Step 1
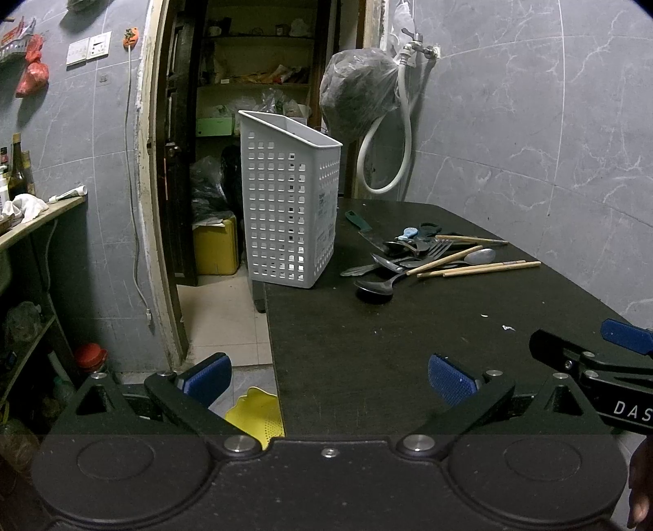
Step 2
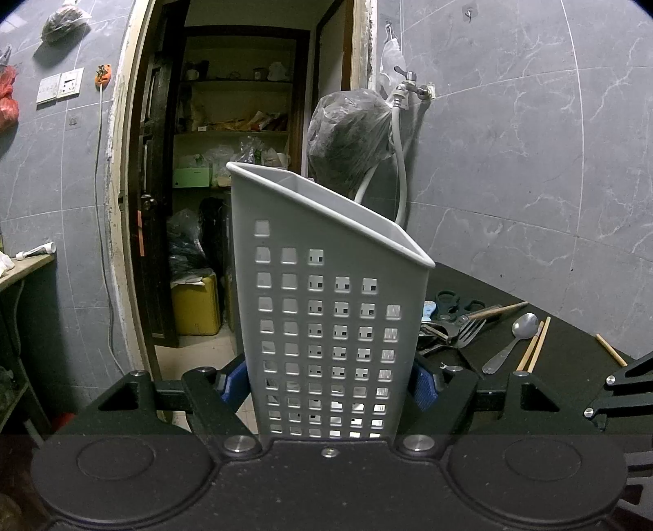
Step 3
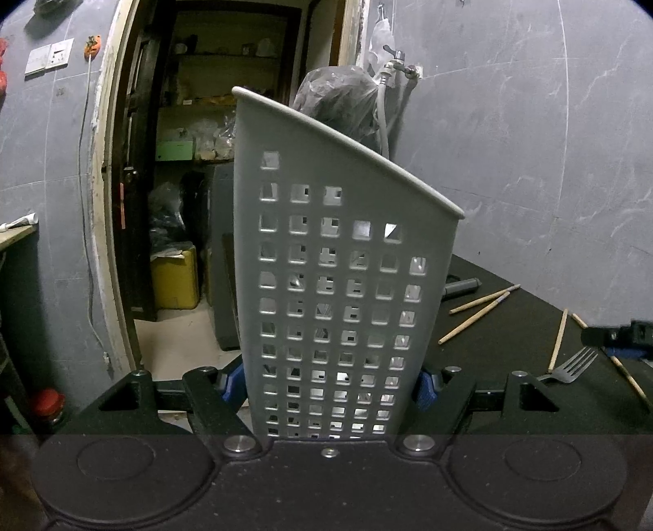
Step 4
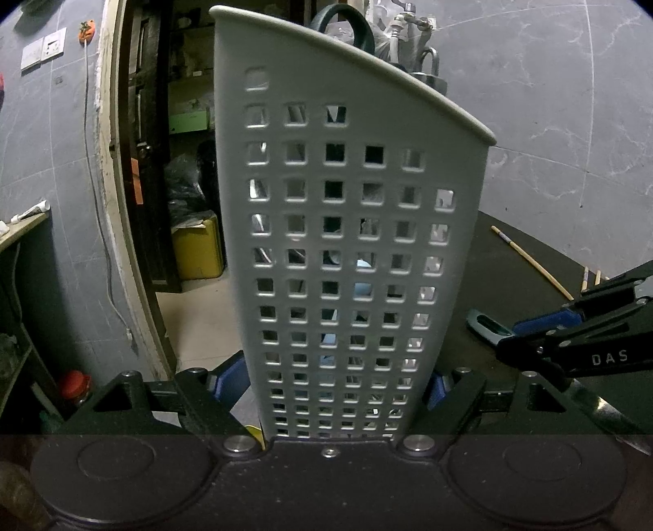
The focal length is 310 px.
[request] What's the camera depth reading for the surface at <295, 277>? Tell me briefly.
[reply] Estimated at 8.2 cm.
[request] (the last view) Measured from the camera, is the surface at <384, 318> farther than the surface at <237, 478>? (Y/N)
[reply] Y
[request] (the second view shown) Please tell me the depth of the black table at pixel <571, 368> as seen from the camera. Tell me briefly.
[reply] Around 27.6 cm.
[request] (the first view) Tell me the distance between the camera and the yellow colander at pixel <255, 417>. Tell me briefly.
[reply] Roughly 52.7 cm.
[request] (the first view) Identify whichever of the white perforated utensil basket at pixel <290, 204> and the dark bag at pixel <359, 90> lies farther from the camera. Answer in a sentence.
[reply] That would be the dark bag.
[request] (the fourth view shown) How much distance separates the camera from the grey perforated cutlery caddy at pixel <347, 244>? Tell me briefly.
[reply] Around 7.7 cm.
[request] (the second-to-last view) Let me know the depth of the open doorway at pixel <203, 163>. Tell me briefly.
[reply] Around 178.0 cm.
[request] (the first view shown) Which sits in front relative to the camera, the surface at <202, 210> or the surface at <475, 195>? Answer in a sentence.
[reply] The nearer one is the surface at <475, 195>.
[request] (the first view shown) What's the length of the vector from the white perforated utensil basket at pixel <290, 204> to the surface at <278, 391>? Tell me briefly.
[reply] approx 16.7 cm
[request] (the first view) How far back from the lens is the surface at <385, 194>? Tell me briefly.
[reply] Somewhere near 96.1 cm.
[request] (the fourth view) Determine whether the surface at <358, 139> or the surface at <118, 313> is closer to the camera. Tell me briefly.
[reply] The surface at <358, 139>, by the look of it.
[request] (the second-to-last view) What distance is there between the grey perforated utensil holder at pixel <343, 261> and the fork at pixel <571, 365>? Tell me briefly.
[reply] Just about 33.1 cm.
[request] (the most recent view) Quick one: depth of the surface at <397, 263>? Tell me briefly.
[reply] Close to 8.0 cm.
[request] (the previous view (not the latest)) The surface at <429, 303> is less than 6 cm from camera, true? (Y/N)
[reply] N
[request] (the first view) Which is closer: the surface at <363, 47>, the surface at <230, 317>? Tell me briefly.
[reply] Closer: the surface at <363, 47>
